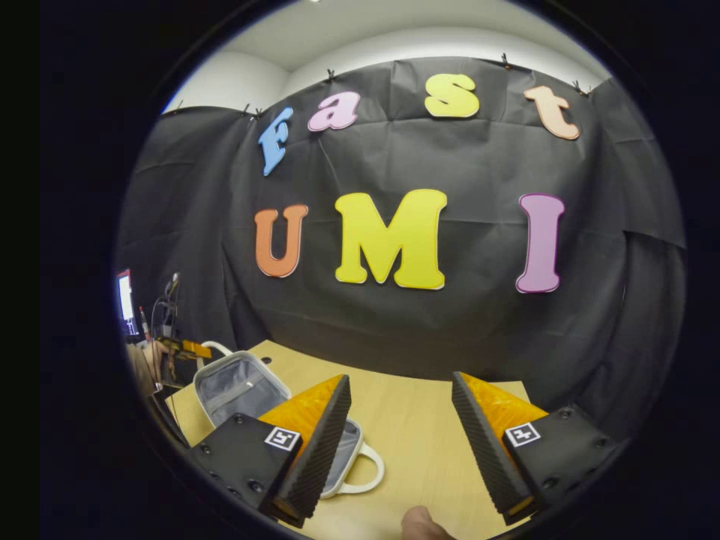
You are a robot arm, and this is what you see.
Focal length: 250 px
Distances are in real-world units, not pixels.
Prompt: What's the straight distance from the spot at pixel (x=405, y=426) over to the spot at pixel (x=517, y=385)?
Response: 42 centimeters

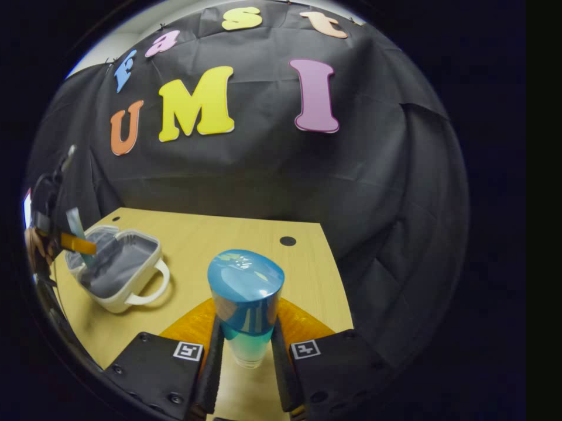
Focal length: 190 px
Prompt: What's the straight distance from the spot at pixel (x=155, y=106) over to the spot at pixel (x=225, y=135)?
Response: 37 centimeters

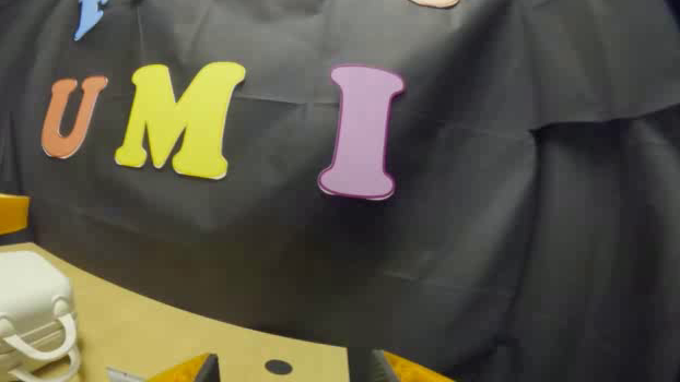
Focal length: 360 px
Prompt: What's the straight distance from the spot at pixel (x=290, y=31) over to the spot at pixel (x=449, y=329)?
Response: 86 centimeters

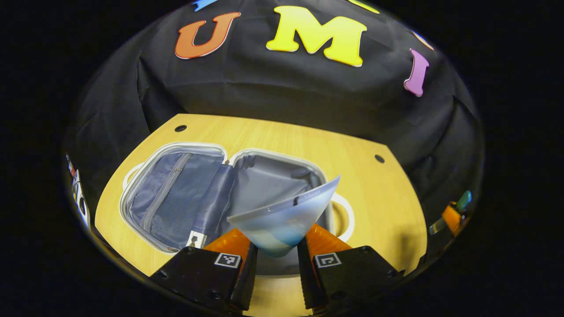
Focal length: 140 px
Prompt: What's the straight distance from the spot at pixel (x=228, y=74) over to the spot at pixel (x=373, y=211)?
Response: 70 centimeters

